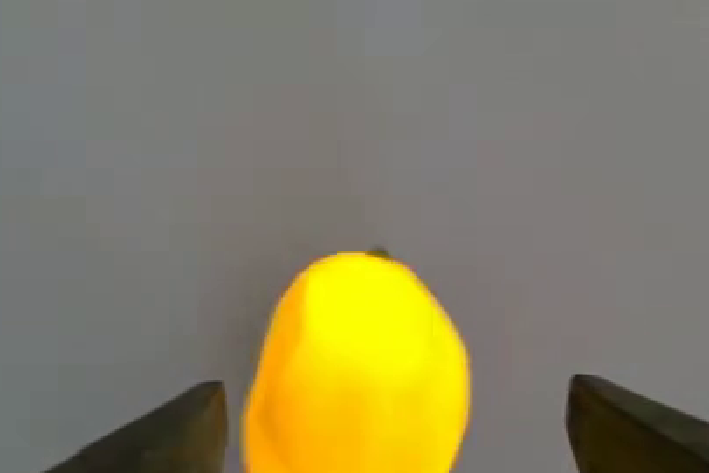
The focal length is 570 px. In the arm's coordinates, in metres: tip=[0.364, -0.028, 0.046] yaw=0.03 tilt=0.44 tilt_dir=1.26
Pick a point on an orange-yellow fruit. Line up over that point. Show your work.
Orange-yellow fruit: pixel (358, 400)
Spot straight below the gripper: (381, 405)
Error right in the image ~ -0.005 m
Error up in the image ~ 0.001 m
Image right, in the arm's axes = (cos(yaw), sin(yaw)) = (cos(0.03), sin(0.03)) = (1.000, 0.030)
Image up, in the arm's axes = (-sin(yaw), cos(yaw)) = (-0.030, 1.000)
Move = error right * image right + error up * image up = -0.005 * (1.000, 0.030) + 0.001 * (-0.030, 1.000) = (-0.005, 0.001) m
Goal = tip + move = (0.364, -0.028) + (-0.005, 0.001) = (0.359, -0.027) m
Length of the move = sqrt((-0.005)**2 + 0.001**2) = 0.005 m
Already lined up (within 0.02 m)? 0.005 < 0.02, so yes
